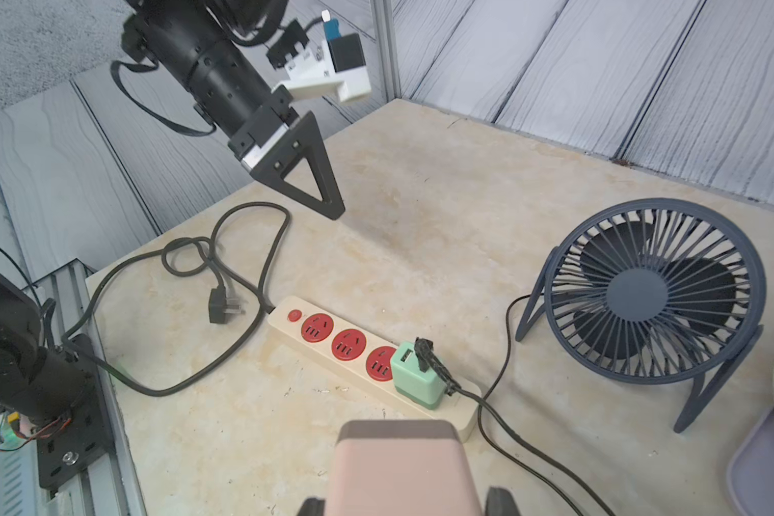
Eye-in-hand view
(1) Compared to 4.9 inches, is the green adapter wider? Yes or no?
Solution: No.
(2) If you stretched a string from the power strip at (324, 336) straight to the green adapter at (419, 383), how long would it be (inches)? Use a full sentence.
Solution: The green adapter at (419, 383) lies at a distance from the power strip at (324, 336) of about 4.9 inches.
